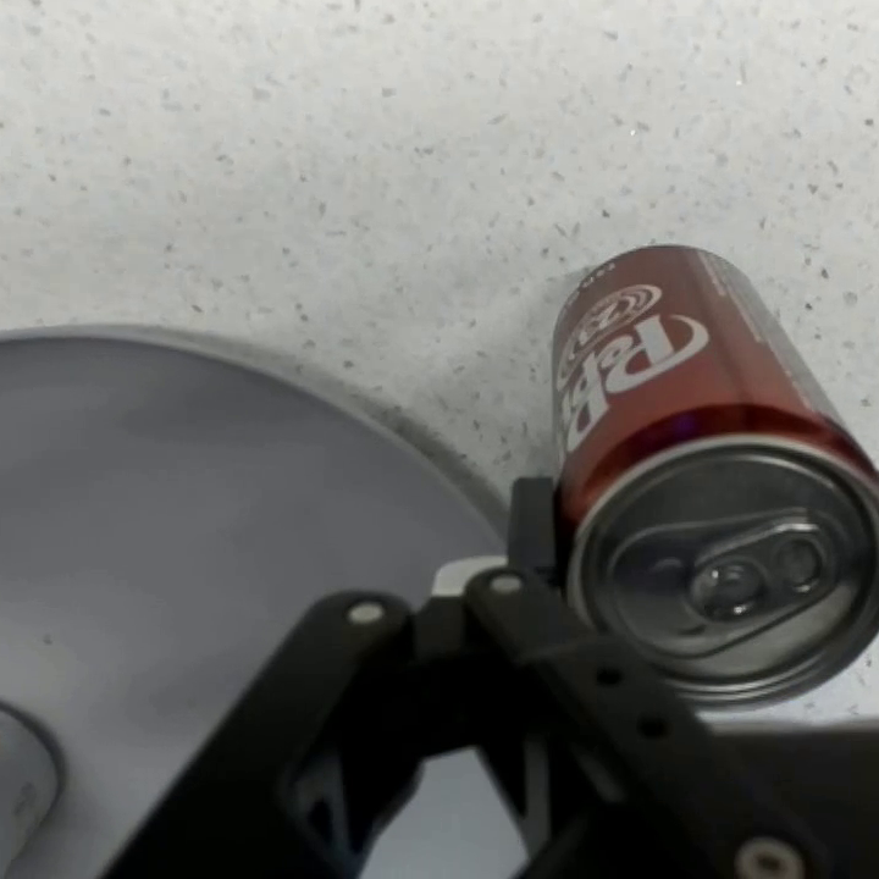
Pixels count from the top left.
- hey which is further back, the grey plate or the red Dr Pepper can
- Checking the grey plate against the red Dr Pepper can, the farther from the camera turns out to be the grey plate.
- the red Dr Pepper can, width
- The real-world width of the red Dr Pepper can is close to 0.053 m.
